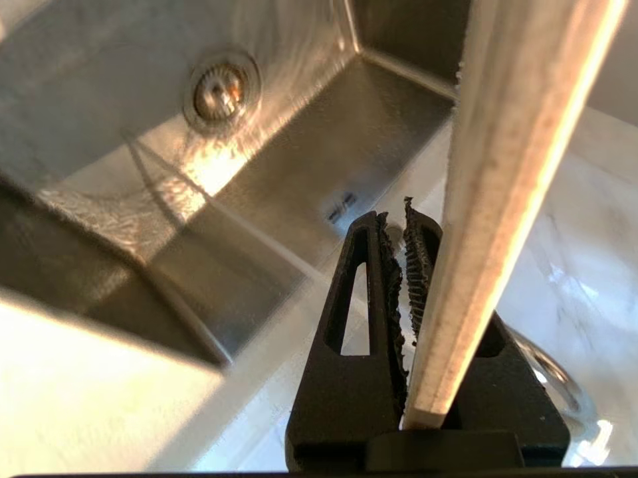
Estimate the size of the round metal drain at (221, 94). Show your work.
Real size ≈ 10.6 cm
Edges: (221, 52), (221, 135)
Size in the image = 135 - 52 = 83 px
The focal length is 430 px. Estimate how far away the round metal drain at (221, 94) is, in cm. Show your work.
Distance from the camera = focal length * real size / size in the image = 430 * 10.6 / 83 = 54.9 cm
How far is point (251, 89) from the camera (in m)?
0.575
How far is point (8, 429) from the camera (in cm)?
29.2
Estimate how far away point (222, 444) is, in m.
0.563
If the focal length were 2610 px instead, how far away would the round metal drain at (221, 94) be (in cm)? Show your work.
Distance from the camera = focal length * real size / size in the image = 2610 * 10.6 / 83 = 333.3 cm
